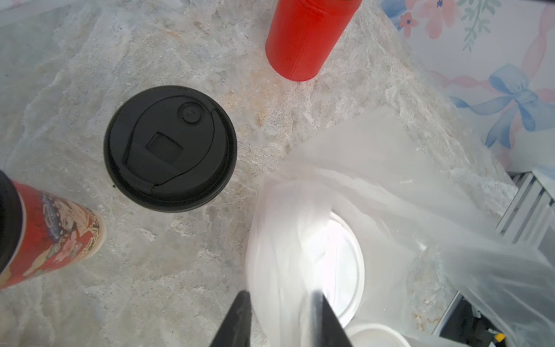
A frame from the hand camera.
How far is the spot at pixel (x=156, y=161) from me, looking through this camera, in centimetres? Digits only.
15.6
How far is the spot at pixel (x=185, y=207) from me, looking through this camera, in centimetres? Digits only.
16.5
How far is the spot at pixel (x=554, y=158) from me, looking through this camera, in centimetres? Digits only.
45.9
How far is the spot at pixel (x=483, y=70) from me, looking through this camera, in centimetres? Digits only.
46.6
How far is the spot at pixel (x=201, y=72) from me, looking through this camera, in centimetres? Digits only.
36.6
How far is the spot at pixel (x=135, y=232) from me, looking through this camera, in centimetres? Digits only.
30.4
